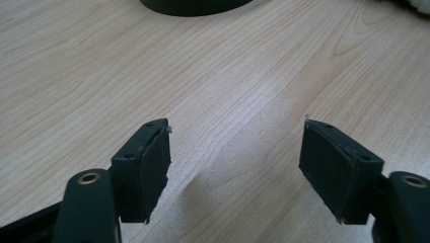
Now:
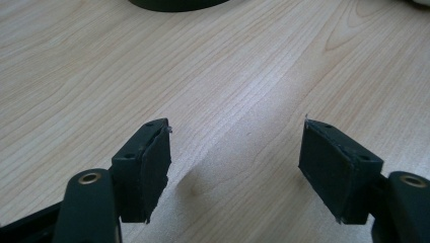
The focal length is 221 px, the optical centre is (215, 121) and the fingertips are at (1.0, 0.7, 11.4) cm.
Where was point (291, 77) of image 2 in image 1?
[301, 79]
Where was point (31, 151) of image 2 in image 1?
[53, 144]
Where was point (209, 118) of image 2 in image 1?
[222, 117]
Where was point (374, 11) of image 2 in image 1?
[380, 20]
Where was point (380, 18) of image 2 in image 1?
[386, 26]
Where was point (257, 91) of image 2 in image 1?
[268, 92]
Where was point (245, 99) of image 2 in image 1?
[257, 100]
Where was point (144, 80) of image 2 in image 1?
[160, 80]
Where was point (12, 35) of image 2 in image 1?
[32, 36]
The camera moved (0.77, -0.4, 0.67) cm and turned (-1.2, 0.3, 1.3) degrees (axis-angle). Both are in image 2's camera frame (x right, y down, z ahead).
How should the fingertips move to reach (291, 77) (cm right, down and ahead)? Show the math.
Same point in image 1: (301, 79)
Lens distortion: small
With the camera's turn undone = (301, 79) rotated by (1.2, -0.3, -1.3) degrees = (299, 72)
Disparity in x = 299 − 291 = 8 px, too small to triangulate
Estimated depth ≈ 14.1 cm
Right of the camera = (x − centre x) × depth / focal length = (291 − 215) × 14.1 / 221 = 4.8 cm
Down from the camera = (y − centre y) × depth / focal length = (77 − 121) × 14.1 / 221 = -2.8 cm
From the fingertips = (right, down, depth) − fingertips = (4.8, -2.8, 14.1) − (1.0, 0.7, 11.4) = (3.8, -3.5, 2.7) cm
Is that point where the fingertips would close? no
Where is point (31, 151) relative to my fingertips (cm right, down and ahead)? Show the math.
Same point in image 1: (53, 144)
Lens distortion: small
With the camera's turn undone = (53, 144) rotated by (1.2, -0.3, -1.3) degrees = (52, 143)
Disparity in x = 52 − 31 = 21 px
Pixels from centre = 52 − 215 = -163 px
Depth = (focal length × move right − pixels from centre × move ahead) / disparity = (221 × 0.77 − (-163) × 0.67) / 21 = (170.17 − (-109.21)) / 21 = 279.38 / 21 = 13.3 cm
Right of the camera = (x − centre x) × depth / focal length = (31 − 215) × 13.3 / 221 = -11.1 cm
Down from the camera = (y − centre y) × depth / focal length = (151 − 121) × 13.3 / 221 = 1.8 cm
From the fingertips = (right, down, depth) − fingertips = (-11.1, 1.8, 13.3) − (1.0, 0.7, 11.4) = (-12.1, 1.1, 1.9) cm
Is that point where the fingertips would close? no
